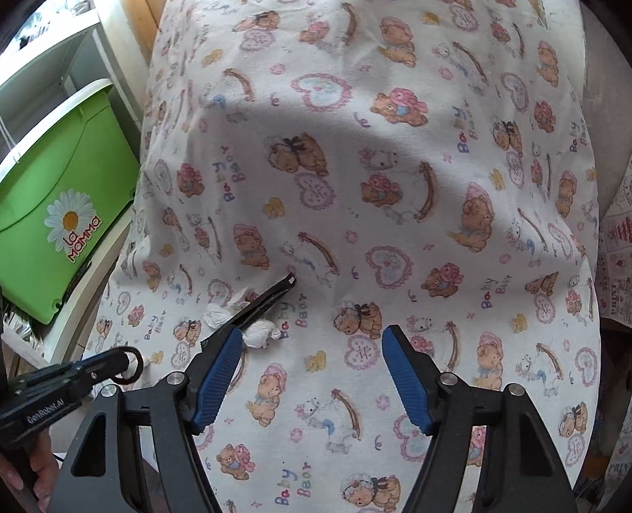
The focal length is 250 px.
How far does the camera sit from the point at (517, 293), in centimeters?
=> 15.2
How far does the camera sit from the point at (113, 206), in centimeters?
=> 36.6
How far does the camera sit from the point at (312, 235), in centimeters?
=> 17.3
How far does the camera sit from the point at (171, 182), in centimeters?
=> 18.8
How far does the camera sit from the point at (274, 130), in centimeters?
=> 12.6
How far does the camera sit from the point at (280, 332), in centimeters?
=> 18.7
